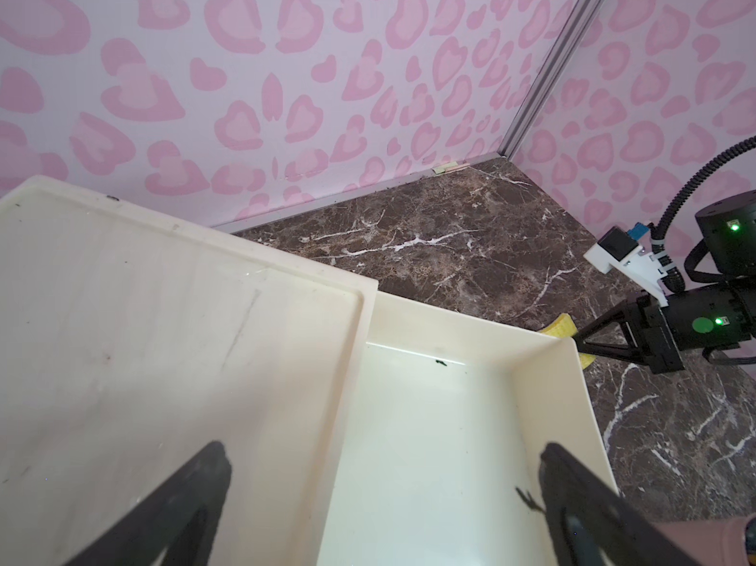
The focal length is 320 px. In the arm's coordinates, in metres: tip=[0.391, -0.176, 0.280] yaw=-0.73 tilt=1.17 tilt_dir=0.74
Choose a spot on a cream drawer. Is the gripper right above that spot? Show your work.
Cream drawer: pixel (562, 413)
Spot straight below the gripper: (335, 508)
Error right in the image ≈ 0.144 m
Error up in the image ≈ 0.050 m
Image right, in the arm's axes = (cos(yaw), sin(yaw)) = (cos(-0.73), sin(-0.73)) = (0.745, -0.667)
Image up, in the arm's axes = (-sin(yaw), cos(yaw)) = (0.667, 0.745)
Move = error right × image right + error up × image up = 0.144 × (0.745, -0.667) + 0.050 × (0.667, 0.745) = (0.141, -0.059) m
Target = tip + move = (0.391, -0.176) + (0.141, -0.059) = (0.532, -0.235) m
Distance to move = √(0.141² + (-0.059)²) = 0.153 m
Lined up (within 0.02 m)? 0.153 ≥ 0.02, so no
